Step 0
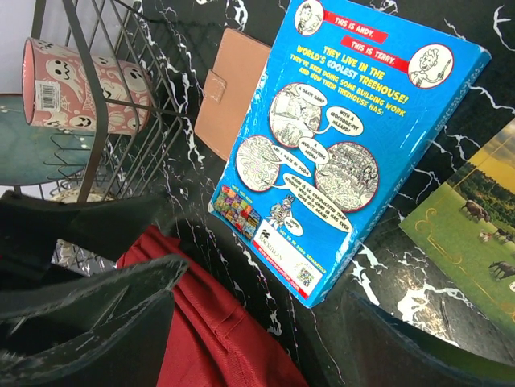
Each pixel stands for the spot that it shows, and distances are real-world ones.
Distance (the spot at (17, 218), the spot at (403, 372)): 232 millimetres
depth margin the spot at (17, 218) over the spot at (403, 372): 126 millimetres
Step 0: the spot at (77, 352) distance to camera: 75 millimetres
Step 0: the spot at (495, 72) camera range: 153 millimetres
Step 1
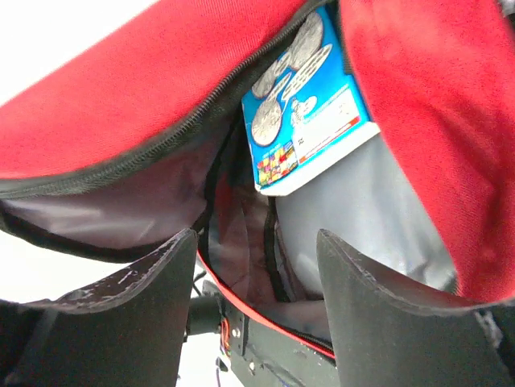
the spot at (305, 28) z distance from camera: 256 millimetres
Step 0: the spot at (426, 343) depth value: 75 millimetres
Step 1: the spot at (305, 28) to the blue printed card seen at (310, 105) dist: 64 millimetres
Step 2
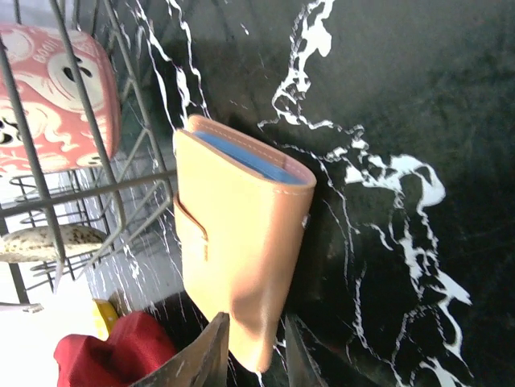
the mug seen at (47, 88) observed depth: 146 millimetres
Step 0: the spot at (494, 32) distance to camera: 152 millimetres
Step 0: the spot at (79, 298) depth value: 174 millimetres
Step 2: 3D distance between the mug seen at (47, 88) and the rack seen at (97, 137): 36 millimetres
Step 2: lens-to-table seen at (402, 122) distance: 86 millimetres
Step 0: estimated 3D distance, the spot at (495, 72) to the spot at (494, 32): 19 millimetres
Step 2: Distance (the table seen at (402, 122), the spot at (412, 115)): 3 millimetres
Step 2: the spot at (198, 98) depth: 159 millimetres
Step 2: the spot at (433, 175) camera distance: 84 millimetres
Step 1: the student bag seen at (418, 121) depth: 185 millimetres
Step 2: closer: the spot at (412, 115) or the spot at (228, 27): the spot at (412, 115)
